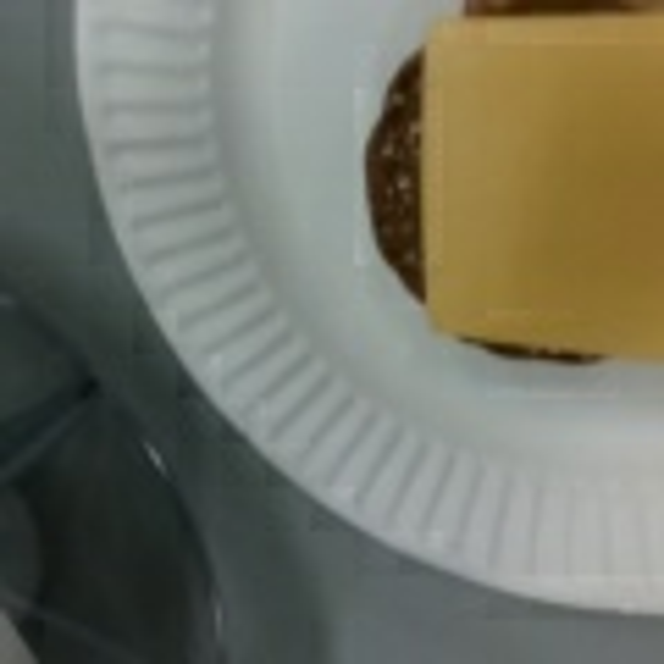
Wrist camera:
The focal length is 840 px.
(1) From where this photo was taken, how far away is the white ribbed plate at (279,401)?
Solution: 0.215 m
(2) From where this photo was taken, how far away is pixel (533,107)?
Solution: 0.154 m
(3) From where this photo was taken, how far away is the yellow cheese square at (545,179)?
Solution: 0.158 m
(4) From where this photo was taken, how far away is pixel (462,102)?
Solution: 0.159 m
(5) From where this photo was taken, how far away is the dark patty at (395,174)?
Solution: 0.173 m
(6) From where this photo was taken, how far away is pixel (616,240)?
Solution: 0.157 m
